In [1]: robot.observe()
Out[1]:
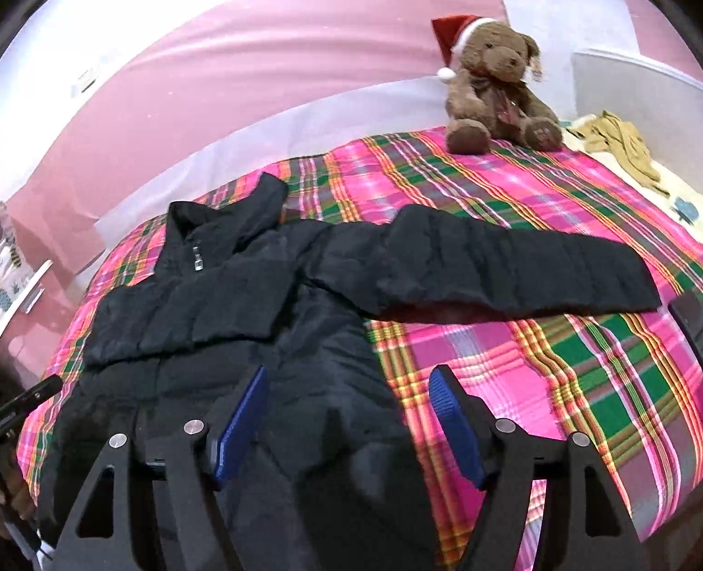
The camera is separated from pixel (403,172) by 58.1cm.
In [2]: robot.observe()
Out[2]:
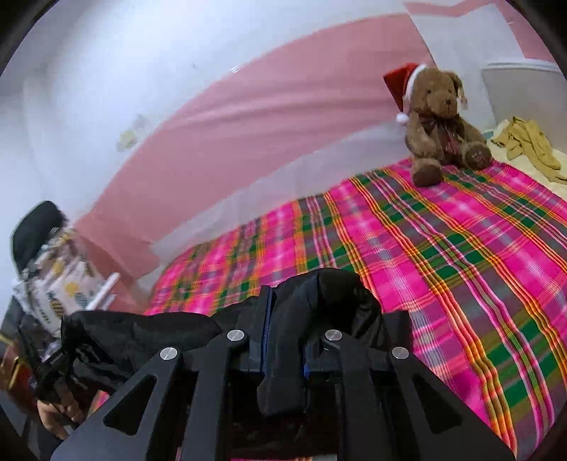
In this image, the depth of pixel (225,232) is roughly 101.2cm.
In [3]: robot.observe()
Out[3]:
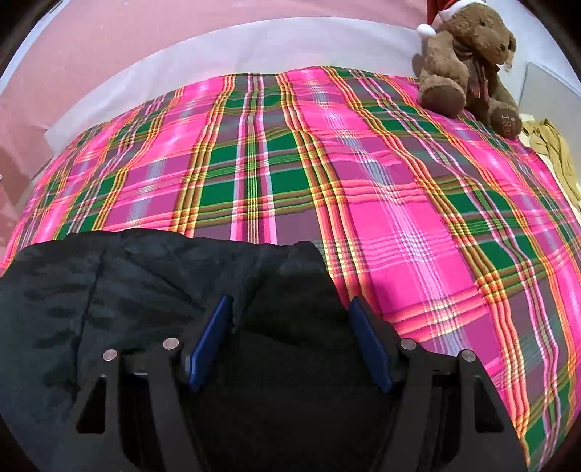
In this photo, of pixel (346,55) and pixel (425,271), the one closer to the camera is pixel (425,271).
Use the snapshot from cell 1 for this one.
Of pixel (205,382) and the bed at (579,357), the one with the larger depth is pixel (205,382).
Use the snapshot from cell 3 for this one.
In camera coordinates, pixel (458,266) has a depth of 14.5cm.
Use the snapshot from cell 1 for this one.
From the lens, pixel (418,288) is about 24.0cm away.
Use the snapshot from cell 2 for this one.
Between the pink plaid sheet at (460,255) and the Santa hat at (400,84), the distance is 56.9cm.
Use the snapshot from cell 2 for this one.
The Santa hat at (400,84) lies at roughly 50.2cm from the camera.
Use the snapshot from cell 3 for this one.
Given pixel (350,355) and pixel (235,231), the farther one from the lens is pixel (235,231).
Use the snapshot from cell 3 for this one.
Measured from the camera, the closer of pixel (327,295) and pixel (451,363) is pixel (451,363).
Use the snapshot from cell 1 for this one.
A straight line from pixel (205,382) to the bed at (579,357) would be 34.6cm long.
